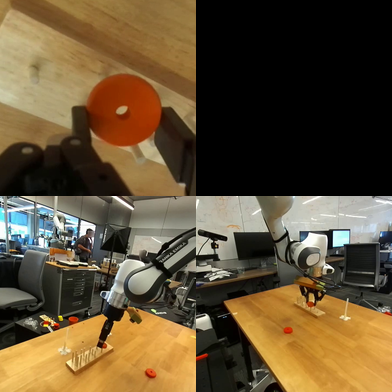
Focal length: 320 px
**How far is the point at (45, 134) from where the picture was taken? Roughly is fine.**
0.22m.

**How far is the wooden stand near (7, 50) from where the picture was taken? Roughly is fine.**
0.18m.

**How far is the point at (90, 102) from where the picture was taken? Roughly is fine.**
0.16m.

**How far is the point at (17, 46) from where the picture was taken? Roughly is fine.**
0.18m.

